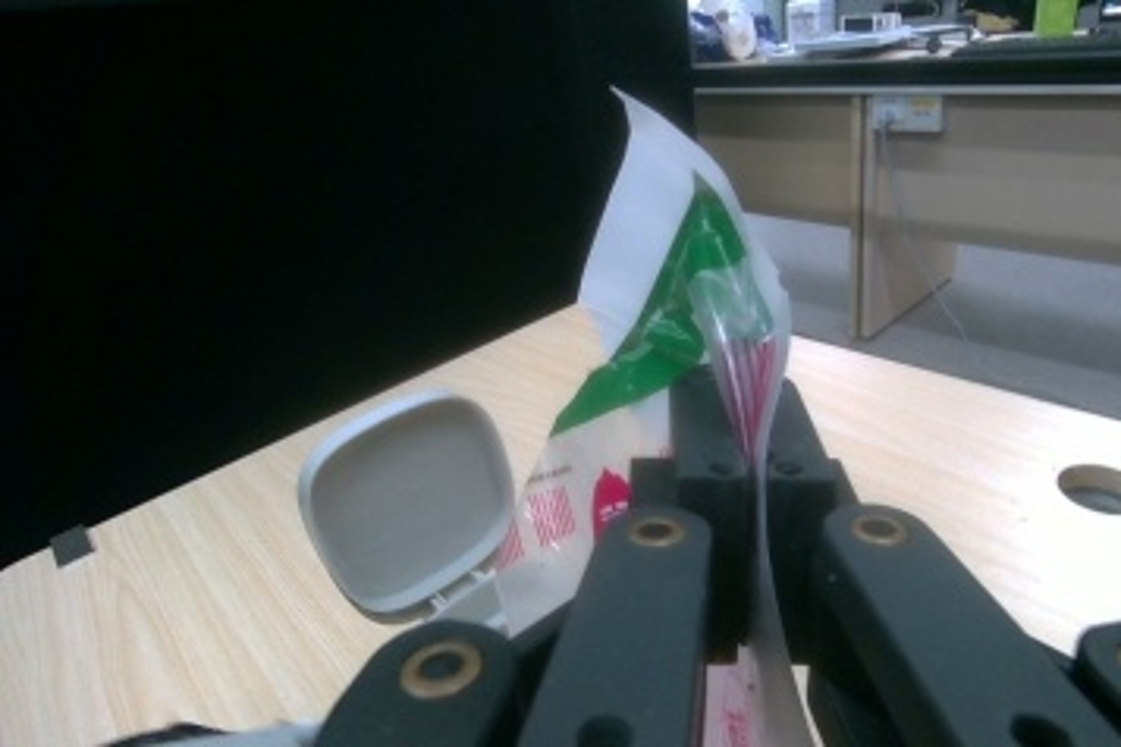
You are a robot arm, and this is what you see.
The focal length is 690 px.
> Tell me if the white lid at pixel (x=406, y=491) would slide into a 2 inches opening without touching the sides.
No.
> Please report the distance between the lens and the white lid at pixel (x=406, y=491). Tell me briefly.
About 9.8 inches from the camera.
